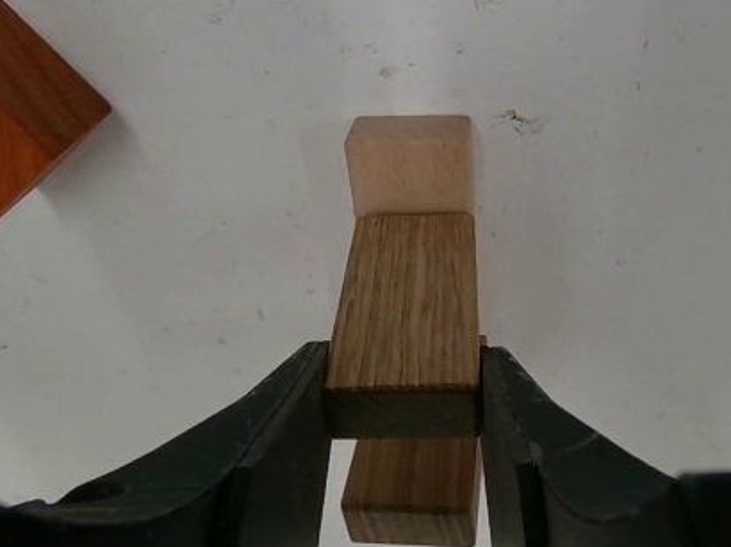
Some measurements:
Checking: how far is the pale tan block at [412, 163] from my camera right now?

about 16.9 cm

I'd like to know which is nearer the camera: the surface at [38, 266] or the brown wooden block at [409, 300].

the brown wooden block at [409, 300]

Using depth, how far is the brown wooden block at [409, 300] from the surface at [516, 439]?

about 6.0 cm

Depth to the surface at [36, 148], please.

about 17.0 cm

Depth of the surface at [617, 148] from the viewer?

about 17.0 cm

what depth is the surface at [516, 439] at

about 9.0 cm

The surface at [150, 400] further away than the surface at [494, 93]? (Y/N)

Y

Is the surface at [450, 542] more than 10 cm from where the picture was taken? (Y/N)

Y

